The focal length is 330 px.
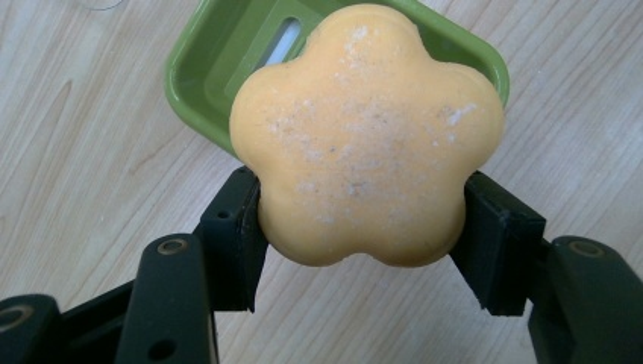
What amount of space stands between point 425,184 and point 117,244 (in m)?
0.191

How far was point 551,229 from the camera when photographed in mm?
159

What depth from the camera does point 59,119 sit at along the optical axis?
18.7 cm

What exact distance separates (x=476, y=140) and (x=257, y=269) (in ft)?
0.177

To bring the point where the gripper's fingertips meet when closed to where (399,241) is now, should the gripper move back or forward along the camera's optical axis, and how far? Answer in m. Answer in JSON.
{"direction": "back", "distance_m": 0.047}

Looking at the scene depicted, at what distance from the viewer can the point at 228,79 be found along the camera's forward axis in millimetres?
159

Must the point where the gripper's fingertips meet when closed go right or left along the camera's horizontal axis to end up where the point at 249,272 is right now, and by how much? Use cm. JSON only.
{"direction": "left", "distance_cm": 2.5}

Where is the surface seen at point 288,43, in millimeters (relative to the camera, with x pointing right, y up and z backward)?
(-16, 66, -156)

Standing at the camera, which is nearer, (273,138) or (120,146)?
(273,138)

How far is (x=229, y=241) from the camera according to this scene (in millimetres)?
65

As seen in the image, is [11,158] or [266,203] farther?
[11,158]

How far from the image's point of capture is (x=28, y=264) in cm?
19.7

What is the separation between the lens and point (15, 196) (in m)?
0.194

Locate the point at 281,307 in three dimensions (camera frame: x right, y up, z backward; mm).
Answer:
(-22, -69, -181)

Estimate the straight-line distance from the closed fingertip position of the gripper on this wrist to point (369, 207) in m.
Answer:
0.049

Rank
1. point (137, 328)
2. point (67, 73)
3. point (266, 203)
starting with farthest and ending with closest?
1. point (67, 73)
2. point (266, 203)
3. point (137, 328)

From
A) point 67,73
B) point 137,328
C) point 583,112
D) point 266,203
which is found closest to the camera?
point 137,328

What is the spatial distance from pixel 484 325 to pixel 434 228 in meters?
0.136

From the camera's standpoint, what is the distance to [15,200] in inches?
7.66

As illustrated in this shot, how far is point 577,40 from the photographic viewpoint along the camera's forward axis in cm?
15.1

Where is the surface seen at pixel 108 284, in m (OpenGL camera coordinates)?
(-0.125, -0.060, -0.191)

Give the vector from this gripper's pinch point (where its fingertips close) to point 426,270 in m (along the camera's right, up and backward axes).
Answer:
(0.044, -0.044, -0.057)

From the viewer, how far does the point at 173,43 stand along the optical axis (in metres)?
0.175

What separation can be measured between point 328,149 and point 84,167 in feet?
0.614

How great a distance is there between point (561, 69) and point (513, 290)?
0.449ft

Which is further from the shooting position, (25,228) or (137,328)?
(25,228)
